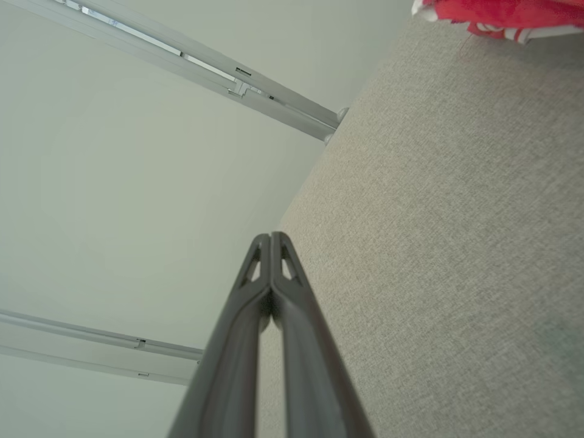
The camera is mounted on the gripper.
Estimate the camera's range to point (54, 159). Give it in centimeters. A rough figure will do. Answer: 66
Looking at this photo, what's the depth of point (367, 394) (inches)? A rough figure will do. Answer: 8
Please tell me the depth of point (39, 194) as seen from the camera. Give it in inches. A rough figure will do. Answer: 28
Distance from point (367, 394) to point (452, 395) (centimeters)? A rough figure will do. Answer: 6
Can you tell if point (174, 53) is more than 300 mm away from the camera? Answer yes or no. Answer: yes
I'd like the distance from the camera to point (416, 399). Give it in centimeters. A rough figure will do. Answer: 17
